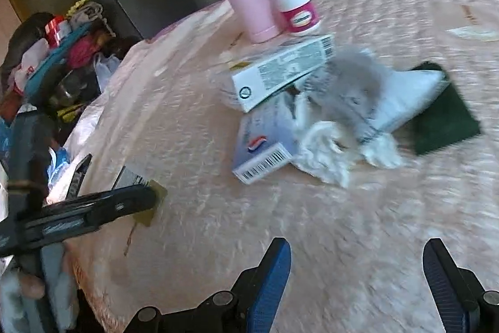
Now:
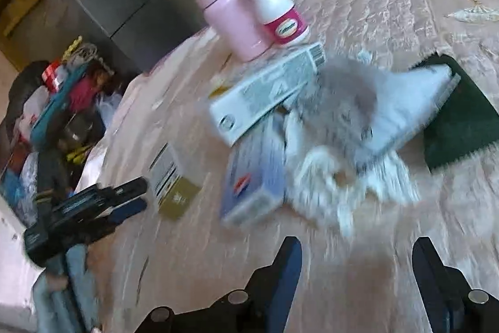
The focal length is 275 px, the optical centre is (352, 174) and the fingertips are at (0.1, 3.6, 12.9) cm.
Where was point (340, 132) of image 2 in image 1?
[347, 111]
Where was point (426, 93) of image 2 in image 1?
[421, 90]
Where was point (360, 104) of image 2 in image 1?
[368, 91]
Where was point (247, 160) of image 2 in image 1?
[261, 125]
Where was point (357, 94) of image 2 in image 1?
[365, 82]
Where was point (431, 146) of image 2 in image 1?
[418, 132]
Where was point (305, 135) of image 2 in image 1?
[312, 112]
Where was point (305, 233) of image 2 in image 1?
[305, 191]
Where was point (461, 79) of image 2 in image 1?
[450, 84]
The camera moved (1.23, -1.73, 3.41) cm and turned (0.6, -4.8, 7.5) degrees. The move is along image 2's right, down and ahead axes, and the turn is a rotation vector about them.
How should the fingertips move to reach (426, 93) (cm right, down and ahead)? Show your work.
Match in image 1: (421, 90)
Lens distortion: too large to triangulate
Estimated depth ≈ 13.4 cm
Right of the camera ≈ 3.8 cm
Down from the camera ≈ -4.2 cm
From the fingertips = (right, down, depth) - fingertips = (3.8, -4.2, 13.4) - (0.1, 3.6, 12.9) = (3.7, -7.8, 0.5) cm
Between the fingers? no
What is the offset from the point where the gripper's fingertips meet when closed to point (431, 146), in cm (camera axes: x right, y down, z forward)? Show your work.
Match in image 1: (418, 132)
Lens distortion: small
With the camera's turn undone = (418, 132) rotated by (-0.6, 4.8, -7.5) degrees = (437, 124)
Disparity in y = 124 - 146 = -22 px
Pixels from centre = 124 - 174 = -50 px
Depth = (focal length · move down - pixels from centre · move ahead) / disparity = (275 · (-1.73) - (-50) · 3.41) / (-22) = (-475.75 - (-170.5)) / (-22) = -305.25 / (-22) = 13.9 cm
Right of the camera = (x - centre x) · depth / focal length = (431 - 352) · 13.9 / 275 = 4.0 cm
Down from the camera = (y - centre y) · depth / focal length = (146 - 174) · 13.9 / 275 = -1.4 cm
From the fingertips = (right, down, depth) - fingertips = (4.0, -1.4, 13.9) - (0.1, 3.6, 12.9) = (3.9, -5.0, 1.0) cm
Between the fingers? no
